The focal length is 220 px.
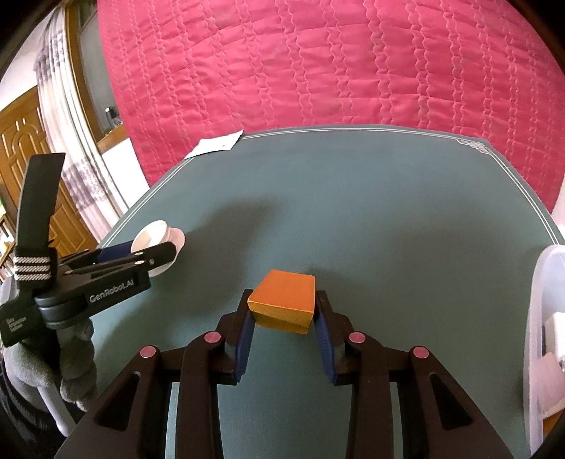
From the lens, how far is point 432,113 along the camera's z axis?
0.367 metres

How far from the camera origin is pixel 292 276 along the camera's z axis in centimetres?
13.2

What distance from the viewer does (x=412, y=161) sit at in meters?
0.280

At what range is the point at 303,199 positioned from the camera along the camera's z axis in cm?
26.0

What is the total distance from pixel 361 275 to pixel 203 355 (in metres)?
0.136

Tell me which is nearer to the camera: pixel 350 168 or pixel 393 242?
pixel 393 242

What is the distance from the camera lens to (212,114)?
54.0 centimetres

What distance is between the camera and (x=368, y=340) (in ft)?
0.245

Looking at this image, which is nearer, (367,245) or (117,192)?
(367,245)

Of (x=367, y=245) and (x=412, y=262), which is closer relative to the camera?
(x=412, y=262)

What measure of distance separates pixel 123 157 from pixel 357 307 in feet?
5.992

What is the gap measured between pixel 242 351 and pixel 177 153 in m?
0.772

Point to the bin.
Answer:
[544, 318]

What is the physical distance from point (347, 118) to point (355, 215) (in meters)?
0.370

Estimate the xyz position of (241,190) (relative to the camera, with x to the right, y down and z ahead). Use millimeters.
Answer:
(-61, -72, 308)

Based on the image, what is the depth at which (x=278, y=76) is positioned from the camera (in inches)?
16.87

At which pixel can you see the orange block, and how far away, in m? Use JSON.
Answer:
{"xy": [284, 300], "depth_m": 0.105}

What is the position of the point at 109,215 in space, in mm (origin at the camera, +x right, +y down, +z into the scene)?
(-1620, -236, 1562)

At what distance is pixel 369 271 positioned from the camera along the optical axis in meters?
0.168
